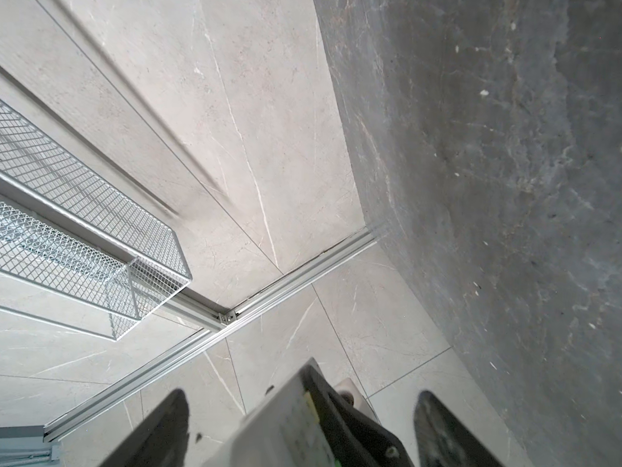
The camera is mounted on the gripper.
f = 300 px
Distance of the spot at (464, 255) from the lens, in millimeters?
Close to 289 mm.
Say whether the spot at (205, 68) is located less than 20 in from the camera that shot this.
yes
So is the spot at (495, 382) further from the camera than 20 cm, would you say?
yes
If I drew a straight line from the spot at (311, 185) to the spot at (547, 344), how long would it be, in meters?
It's about 0.400 m.
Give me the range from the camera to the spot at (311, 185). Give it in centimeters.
55.3 cm from the camera.
